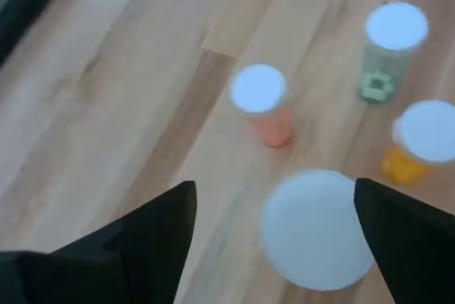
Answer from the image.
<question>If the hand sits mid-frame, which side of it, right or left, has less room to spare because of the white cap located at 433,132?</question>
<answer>right</answer>
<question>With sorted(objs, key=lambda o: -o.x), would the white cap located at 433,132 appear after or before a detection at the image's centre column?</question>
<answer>before</answer>
